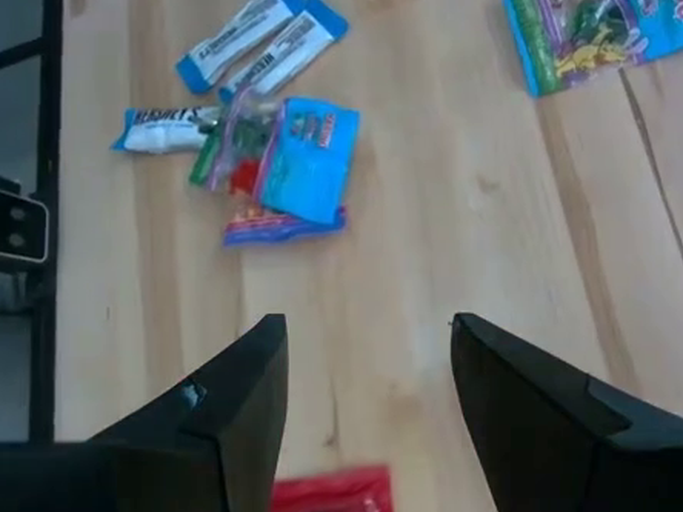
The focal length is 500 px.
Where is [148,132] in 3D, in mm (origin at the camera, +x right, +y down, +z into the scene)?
(-126, -80, 326)

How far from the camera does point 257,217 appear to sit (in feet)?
0.941

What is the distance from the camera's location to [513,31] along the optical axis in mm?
274

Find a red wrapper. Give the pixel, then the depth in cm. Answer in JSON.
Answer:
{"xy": [331, 506], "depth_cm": 24.5}

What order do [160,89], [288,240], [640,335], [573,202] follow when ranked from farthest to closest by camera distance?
[160,89], [288,240], [573,202], [640,335]

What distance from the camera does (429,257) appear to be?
0.264m

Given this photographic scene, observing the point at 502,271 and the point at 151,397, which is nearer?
the point at 502,271

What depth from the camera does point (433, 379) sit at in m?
0.250

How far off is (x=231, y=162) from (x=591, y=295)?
0.205 meters

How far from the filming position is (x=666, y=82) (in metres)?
0.248

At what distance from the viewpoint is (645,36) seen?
251mm

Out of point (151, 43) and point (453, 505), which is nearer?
point (453, 505)

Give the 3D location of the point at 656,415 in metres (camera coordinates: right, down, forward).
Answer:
(0.041, 0.021, 0.066)

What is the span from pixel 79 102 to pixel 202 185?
0.148 metres

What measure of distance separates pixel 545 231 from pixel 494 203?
0.029m

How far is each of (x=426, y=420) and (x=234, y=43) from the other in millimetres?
257

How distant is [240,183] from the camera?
0.950 ft

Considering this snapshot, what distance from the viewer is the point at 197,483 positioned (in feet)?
0.163
